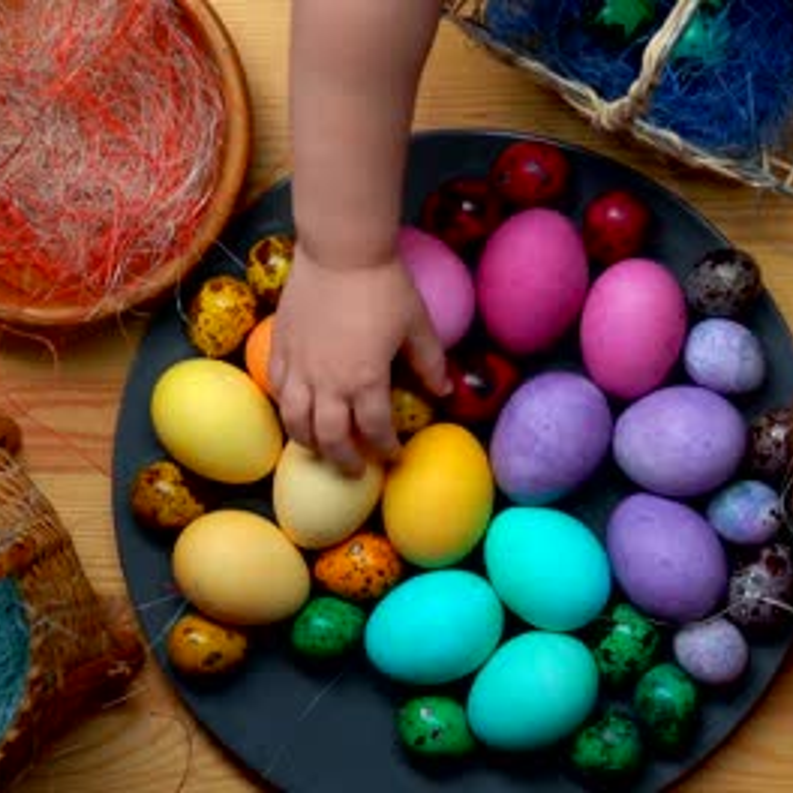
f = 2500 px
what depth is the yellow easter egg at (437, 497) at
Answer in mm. 969 mm
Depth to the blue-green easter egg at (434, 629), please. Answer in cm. 96.3 cm
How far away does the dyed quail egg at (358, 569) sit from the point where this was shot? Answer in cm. 98.2 cm
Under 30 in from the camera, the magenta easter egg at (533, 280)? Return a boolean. false
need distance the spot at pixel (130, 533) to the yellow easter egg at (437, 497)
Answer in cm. 13.2 cm
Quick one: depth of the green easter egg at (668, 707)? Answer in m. 0.970 m
